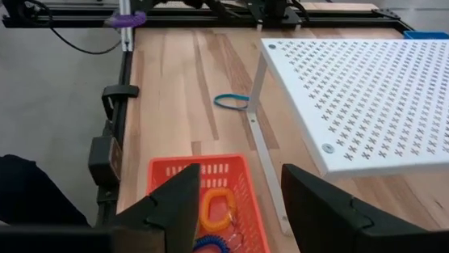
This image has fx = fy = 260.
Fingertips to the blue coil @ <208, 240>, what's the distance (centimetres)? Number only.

20.6

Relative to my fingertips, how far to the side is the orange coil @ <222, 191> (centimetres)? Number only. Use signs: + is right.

-0.3

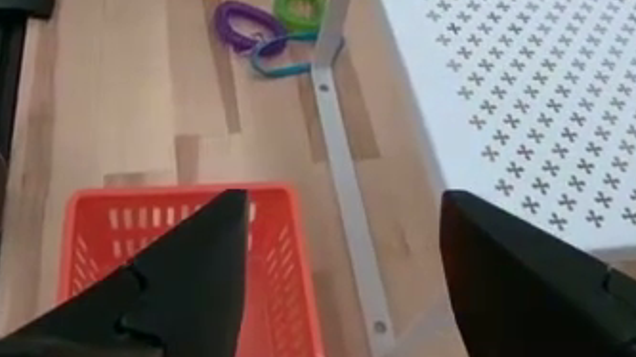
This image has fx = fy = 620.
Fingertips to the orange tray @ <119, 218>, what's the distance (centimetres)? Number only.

23.0

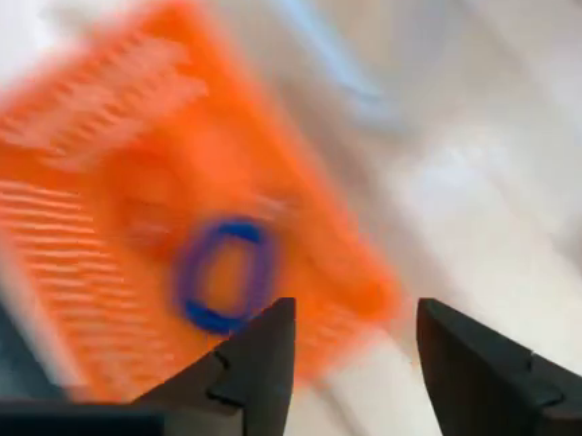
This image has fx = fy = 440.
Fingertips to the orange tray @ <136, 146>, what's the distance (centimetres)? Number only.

16.0

